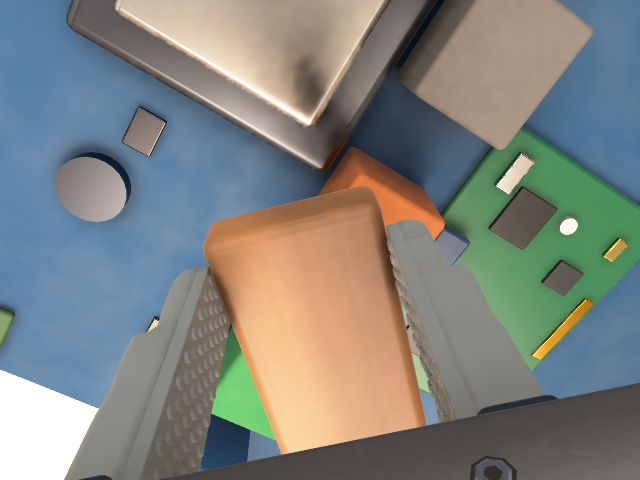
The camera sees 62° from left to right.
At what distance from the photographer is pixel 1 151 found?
0.908ft

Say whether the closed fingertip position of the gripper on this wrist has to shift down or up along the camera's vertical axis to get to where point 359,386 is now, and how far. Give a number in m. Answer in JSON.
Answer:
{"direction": "down", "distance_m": 0.035}

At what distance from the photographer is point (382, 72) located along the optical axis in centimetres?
25.0

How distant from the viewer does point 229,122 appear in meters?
0.28

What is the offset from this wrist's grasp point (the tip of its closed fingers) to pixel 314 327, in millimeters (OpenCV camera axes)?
(3, 15, 2)

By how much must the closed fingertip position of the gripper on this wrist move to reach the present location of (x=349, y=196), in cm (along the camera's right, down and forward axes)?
(1.2, -2.2, -0.6)

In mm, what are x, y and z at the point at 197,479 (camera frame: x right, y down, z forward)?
(-15, 29, 64)

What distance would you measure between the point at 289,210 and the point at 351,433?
77 mm

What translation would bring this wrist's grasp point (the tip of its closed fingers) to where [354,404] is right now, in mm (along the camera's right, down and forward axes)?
(15, 42, 15)

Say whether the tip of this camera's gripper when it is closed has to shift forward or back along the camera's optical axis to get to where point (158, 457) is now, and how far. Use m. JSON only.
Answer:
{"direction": "back", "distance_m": 0.060}

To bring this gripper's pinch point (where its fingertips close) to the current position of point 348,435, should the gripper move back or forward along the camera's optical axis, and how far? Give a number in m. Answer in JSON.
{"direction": "forward", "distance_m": 0.020}

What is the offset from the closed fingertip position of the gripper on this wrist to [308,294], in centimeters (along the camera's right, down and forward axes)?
(0.1, 0.5, -0.3)

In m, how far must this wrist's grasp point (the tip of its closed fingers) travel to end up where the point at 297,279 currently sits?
0.006

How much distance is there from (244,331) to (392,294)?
44 mm

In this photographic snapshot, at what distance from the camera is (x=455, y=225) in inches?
11.79

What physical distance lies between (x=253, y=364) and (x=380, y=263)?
0.163 feet

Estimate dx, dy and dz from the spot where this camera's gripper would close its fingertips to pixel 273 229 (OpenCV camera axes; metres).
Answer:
(-0.008, -0.013, -0.011)

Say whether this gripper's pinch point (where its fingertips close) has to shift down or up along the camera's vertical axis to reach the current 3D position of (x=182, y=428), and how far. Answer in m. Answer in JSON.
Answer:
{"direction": "down", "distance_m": 0.027}

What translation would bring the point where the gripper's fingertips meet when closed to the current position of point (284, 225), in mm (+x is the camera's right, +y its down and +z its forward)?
(-5, -14, -11)

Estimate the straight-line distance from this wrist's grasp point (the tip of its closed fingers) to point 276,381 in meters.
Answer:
0.04
